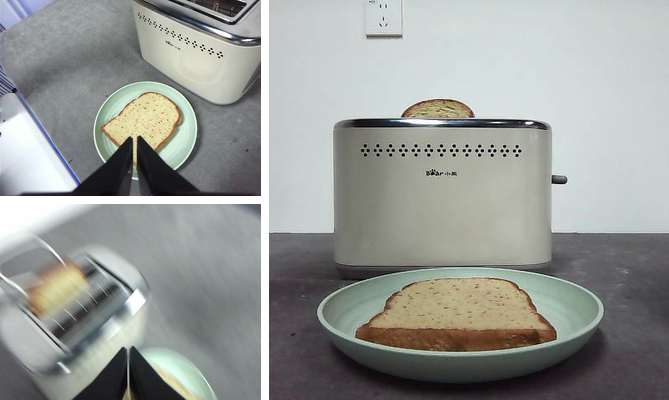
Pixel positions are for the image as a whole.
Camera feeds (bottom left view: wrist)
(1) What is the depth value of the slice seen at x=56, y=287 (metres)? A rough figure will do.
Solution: 0.38 m
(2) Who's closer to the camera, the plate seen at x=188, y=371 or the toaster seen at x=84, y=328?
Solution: the toaster
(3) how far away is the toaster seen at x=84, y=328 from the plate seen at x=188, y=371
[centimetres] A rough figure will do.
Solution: 27 cm
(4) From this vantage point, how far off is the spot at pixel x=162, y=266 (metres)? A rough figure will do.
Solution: 0.71 m
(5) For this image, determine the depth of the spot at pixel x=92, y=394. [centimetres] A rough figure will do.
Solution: 8 cm
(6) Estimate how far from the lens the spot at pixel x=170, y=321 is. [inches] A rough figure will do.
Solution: 23 in
